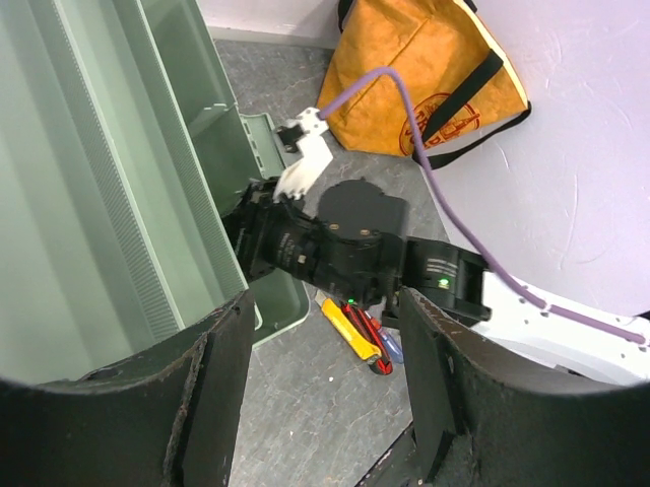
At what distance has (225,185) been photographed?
50.6 cm

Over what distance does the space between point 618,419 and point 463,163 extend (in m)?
0.907

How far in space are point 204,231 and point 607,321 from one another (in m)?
0.365

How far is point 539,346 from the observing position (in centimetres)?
34.4

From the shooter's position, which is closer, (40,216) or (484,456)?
(484,456)

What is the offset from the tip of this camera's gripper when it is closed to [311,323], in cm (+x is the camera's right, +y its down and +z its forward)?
(-2.8, 9.8, 44.8)

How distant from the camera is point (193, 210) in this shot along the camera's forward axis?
0.351m

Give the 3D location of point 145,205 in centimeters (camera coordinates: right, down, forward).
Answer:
(-15.8, -3.3, 33.7)

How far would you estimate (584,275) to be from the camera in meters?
0.796

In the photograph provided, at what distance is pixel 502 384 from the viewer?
61 millimetres

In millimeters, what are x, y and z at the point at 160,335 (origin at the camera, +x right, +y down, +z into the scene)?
(-96, 51, 224)

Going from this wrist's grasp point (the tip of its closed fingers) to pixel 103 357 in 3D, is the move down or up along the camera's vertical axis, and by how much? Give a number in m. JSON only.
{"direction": "down", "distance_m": 0.043}

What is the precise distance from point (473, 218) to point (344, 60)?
451 millimetres

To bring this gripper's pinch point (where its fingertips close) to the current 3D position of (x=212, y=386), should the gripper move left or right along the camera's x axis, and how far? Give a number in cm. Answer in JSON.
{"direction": "left", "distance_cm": 2.7}

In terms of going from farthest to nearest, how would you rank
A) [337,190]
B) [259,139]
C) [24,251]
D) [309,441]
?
[309,441] > [259,139] > [337,190] > [24,251]

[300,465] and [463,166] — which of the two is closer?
[300,465]

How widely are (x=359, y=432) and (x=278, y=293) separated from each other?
27.4 cm

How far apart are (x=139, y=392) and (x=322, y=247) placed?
0.263 m

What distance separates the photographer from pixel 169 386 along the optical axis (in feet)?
0.232

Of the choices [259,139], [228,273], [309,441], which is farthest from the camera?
[309,441]

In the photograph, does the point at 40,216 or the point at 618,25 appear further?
the point at 618,25

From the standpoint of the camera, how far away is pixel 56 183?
8.84 inches

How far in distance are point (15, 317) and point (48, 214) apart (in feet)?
0.187

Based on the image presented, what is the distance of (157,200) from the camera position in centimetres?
34.6

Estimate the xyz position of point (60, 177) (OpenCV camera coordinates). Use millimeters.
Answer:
(-155, -39, 226)

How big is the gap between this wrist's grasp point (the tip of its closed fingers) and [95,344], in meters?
0.149

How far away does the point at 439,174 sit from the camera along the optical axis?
3.047ft
